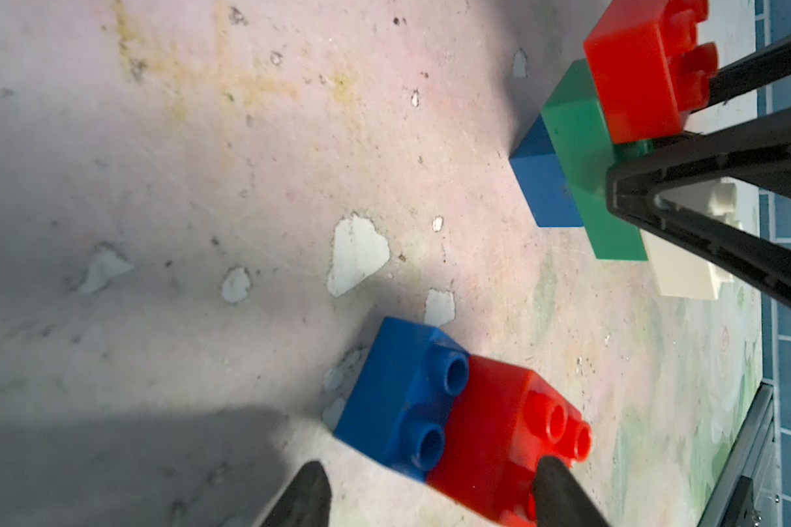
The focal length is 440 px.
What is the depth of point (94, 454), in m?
0.073
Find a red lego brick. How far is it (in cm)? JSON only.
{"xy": [515, 423], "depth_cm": 9.6}
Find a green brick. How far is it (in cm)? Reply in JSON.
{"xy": [571, 111], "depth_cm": 13.0}
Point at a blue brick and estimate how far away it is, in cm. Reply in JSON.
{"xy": [415, 374], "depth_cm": 10.0}
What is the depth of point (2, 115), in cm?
6.5
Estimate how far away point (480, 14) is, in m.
0.142
